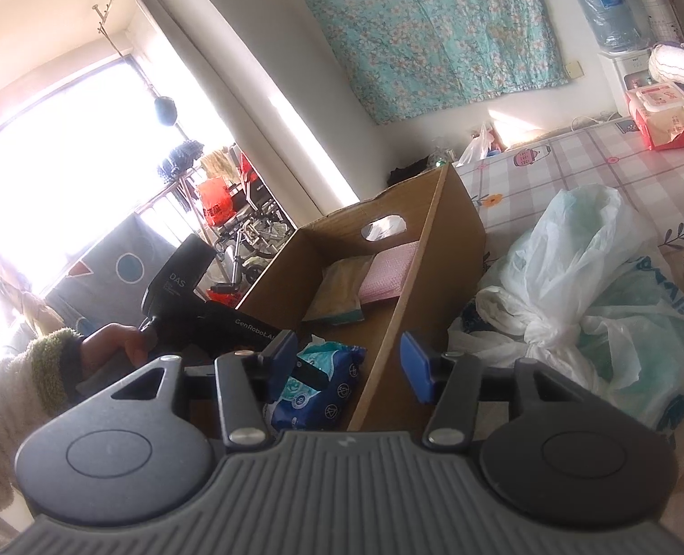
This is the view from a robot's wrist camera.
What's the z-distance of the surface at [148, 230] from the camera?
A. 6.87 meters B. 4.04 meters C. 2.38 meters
C
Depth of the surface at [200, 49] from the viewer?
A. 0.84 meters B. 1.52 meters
B
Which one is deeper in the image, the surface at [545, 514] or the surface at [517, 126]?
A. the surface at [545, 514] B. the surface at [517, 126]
B
